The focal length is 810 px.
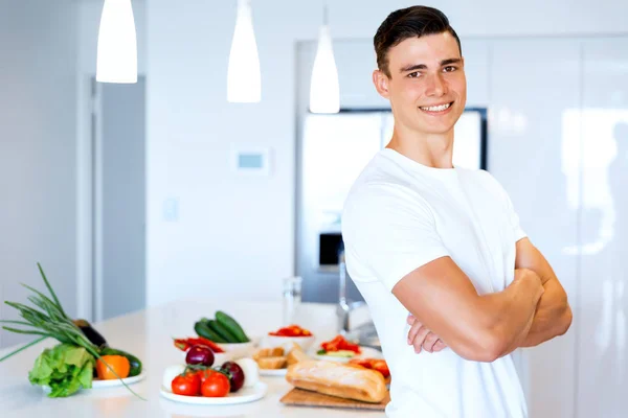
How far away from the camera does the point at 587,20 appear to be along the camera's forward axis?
4.30 metres

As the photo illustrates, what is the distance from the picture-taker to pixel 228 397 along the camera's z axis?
2.02m

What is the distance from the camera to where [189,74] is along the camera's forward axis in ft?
15.5

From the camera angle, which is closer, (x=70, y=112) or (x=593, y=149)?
(x=593, y=149)

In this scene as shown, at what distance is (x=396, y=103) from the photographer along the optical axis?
5.02ft

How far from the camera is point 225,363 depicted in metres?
2.15

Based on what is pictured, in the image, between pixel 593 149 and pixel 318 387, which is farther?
pixel 593 149

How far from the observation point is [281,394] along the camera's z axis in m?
2.14

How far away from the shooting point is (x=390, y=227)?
134 centimetres

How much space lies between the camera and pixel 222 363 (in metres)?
2.28

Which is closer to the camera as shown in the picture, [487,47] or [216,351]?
[216,351]

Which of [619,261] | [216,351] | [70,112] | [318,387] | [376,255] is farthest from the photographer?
[70,112]

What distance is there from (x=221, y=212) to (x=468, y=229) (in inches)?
132

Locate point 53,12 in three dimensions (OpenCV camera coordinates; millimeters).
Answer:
(-1729, -1311, 5359)

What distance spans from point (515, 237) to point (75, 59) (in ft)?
15.0

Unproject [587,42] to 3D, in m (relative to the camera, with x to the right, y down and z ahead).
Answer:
(1.47, -0.90, 4.34)

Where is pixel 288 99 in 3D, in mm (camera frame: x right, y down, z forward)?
(-145, -619, 4566)

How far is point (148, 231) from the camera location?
15.7 ft

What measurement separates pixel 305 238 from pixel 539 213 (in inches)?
51.2

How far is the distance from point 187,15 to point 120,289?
7.07ft

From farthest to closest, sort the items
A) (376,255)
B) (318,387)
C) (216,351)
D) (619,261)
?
(619,261), (216,351), (318,387), (376,255)

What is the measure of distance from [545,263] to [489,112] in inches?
111

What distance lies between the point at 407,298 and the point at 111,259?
475 cm
